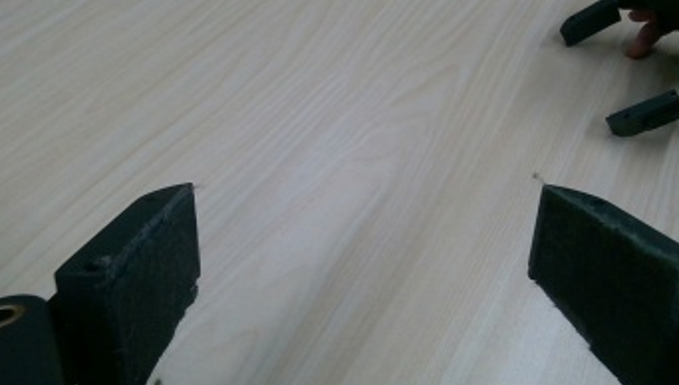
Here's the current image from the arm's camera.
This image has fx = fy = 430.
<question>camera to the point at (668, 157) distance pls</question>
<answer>Maybe 29.9 cm.</answer>
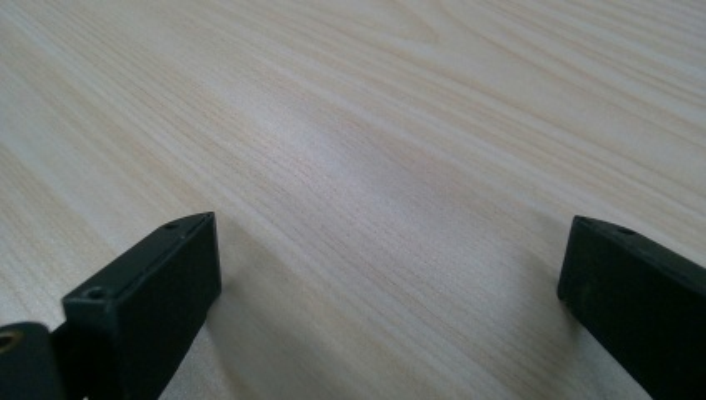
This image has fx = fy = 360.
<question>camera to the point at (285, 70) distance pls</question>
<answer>Maybe 13.5 cm.</answer>
